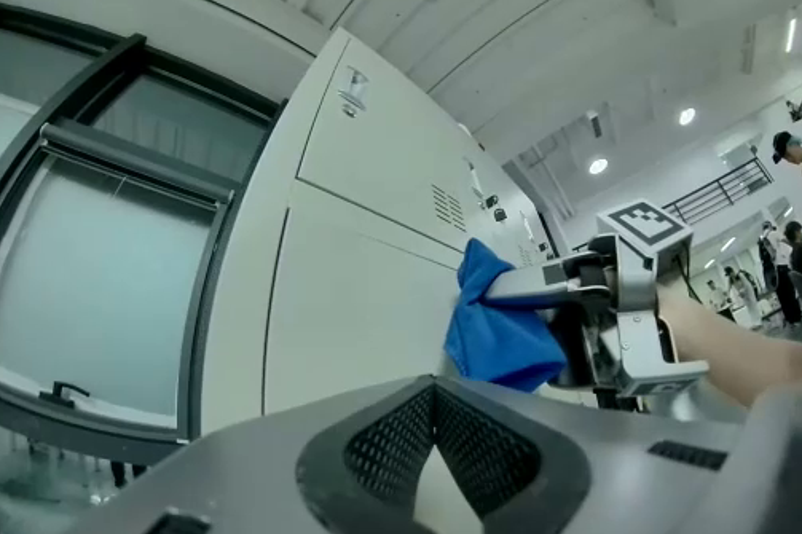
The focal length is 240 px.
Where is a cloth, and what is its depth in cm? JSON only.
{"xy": [498, 319], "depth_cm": 19.4}
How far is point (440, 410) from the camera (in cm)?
9.5
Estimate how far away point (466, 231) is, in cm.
35.7
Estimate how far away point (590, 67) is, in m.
1.185
